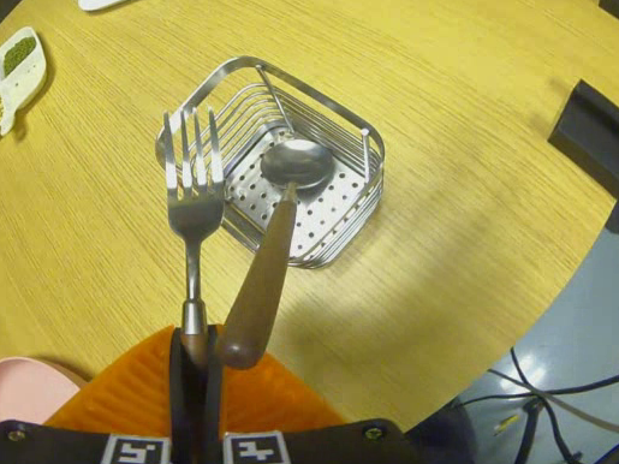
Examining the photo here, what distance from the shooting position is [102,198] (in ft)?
0.953

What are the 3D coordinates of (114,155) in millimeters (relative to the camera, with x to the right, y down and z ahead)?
(-163, -73, 297)

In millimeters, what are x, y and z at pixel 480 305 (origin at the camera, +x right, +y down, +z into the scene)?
(103, 52, 215)

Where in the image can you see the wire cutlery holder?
(345, 126)

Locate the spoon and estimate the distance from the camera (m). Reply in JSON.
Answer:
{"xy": [295, 162], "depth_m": 0.233}

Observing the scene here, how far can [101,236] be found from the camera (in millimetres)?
283

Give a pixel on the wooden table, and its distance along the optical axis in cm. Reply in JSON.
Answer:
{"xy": [405, 18], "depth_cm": 26.0}

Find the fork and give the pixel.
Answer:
(195, 180)

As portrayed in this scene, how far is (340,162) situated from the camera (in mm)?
242

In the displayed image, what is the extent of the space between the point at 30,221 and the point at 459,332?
368mm

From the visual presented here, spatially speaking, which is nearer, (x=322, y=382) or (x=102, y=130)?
(x=322, y=382)

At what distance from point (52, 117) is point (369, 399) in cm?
40.5

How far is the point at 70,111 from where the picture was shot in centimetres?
32.0

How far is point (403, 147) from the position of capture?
0.244 m

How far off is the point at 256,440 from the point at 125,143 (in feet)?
0.980

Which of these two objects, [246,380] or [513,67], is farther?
[513,67]

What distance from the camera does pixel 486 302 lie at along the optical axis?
0.214 metres

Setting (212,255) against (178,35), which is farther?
(178,35)

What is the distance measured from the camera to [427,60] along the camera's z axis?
250 millimetres

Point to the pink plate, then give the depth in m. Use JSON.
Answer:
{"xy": [21, 391], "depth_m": 0.260}

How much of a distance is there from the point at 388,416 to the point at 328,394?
4.2cm

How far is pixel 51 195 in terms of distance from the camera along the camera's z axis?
30.4 centimetres
